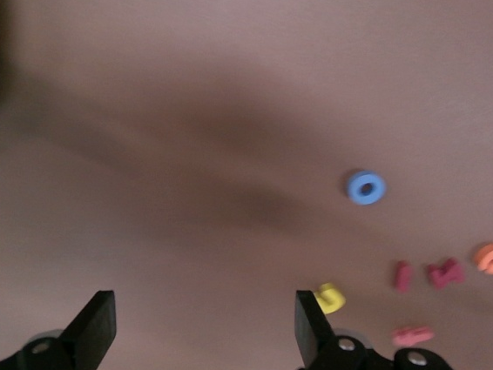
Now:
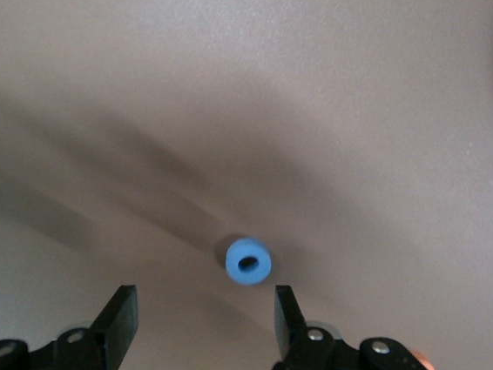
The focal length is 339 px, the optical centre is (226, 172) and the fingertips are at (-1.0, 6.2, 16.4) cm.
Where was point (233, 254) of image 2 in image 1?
[354, 182]
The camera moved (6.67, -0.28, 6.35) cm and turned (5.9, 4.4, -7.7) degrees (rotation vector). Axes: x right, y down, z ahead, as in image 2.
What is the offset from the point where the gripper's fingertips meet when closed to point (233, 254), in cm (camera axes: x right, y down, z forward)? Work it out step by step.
Match in image 1: (354, 182)
Lens distortion: small
Corrected for the turn = (354, 182) rotated by (-5.9, -4.4, 7.7) degrees = (322, 232)
Disparity in x = 322 - 233 = 89 px
Pixels from centre = 322 - 226 = 96 px
Depth = (focal length × move right - pixels from centre × move ahead) / disparity = (339 × 6.67 - 96 × 6.35) / 89 = (2261.13 - 609.6) / 89 = 1651.53 / 89 = 18.6 cm
Right of the camera = (x - centre x) × depth / focal length = (233 - 226) × 18.6 / 339 = 0.4 cm
Down from the camera = (y - centre y) × depth / focal length = (254 - 172) × 18.6 / 339 = 4.5 cm
From the fingertips = (right, down, depth) - fingertips = (0.4, 4.5, 18.6) - (-1.0, 6.2, 16.4) = (1.4, -1.7, 2.2) cm
Is that point where the fingertips would close? no
